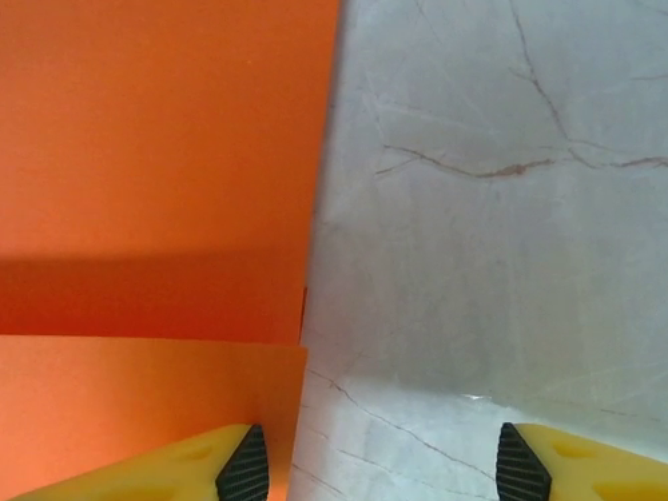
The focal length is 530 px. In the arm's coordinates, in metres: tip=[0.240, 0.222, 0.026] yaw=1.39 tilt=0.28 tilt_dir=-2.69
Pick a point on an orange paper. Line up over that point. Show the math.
Orange paper: at (48, 410)
Going straight down, the gripper lands at: (395, 401)
Offset right in the picture ≈ -0.076 m
Offset up in the picture ≈ -0.005 m
Picture right, in the arm's axes = (cos(yaw), sin(yaw)) = (cos(1.39), sin(1.39)) = (0.180, 0.984)
Picture up, in the arm's axes = (-sin(yaw), cos(yaw)) = (-0.984, 0.180)
Move = offset right * picture right + offset up * picture up = -0.076 * (0.180, 0.984) + (-0.005) * (-0.984, 0.180) = (-0.009, -0.076) m
Goal = tip + move = (0.240, 0.222) + (-0.009, -0.076) = (0.231, 0.146) m
Distance to move = sqrt((-0.009)^2 + (-0.076)^2) = 0.077 m
Already lined up (within 0.02 m)? 0.077 >= 0.02, so no
